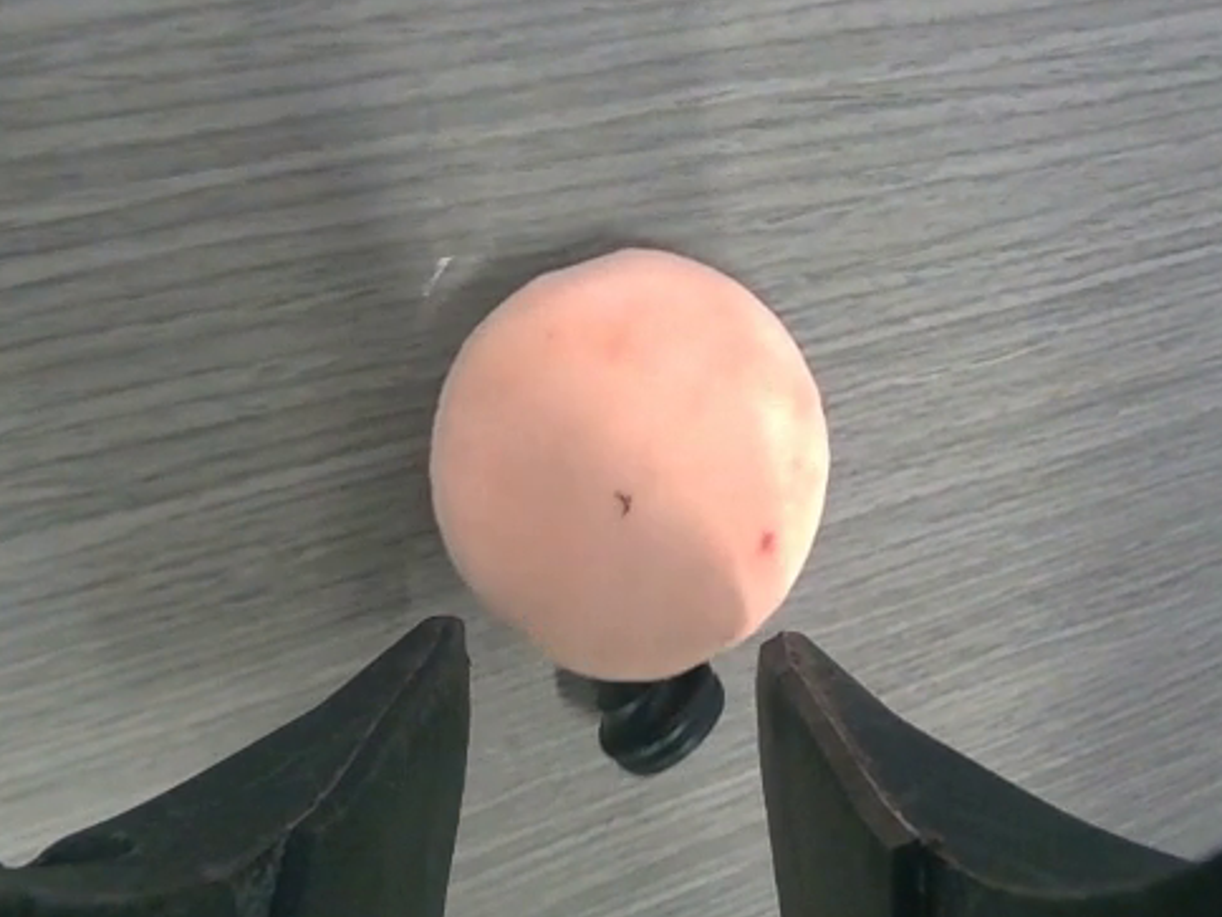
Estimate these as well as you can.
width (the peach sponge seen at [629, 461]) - 60 millimetres.
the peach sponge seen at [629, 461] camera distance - 150 millimetres.
